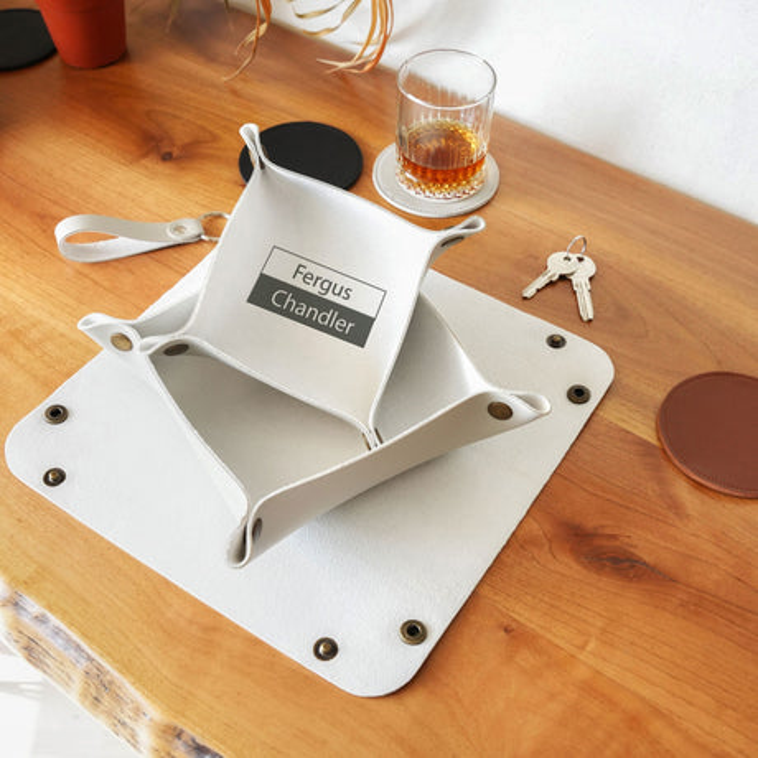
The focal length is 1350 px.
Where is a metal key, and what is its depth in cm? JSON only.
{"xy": [584, 285], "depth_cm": 97.4}
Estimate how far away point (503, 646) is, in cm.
81.5
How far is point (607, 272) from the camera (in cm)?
99.0
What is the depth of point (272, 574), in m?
0.836
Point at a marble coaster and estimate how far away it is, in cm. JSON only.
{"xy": [425, 203], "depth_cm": 103.5}
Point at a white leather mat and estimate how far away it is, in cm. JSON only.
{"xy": [343, 544], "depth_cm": 84.7}
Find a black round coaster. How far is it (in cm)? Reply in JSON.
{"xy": [310, 152], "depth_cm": 107.2}
